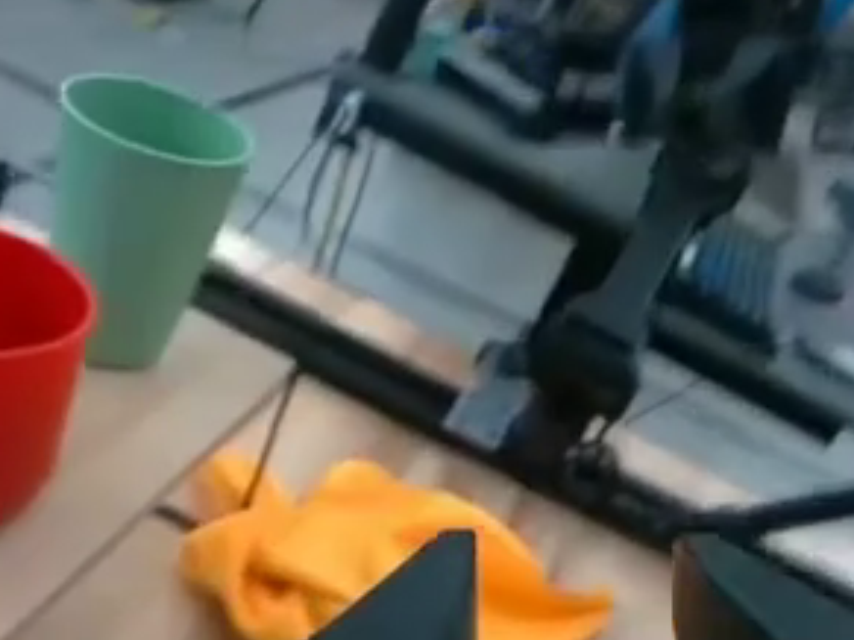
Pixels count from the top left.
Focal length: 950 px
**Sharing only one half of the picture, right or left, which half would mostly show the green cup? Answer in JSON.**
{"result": "left"}

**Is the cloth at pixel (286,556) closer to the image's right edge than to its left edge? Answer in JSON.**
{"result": "no"}

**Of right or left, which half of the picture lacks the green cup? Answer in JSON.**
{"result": "right"}

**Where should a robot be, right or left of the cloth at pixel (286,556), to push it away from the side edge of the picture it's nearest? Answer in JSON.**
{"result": "left"}

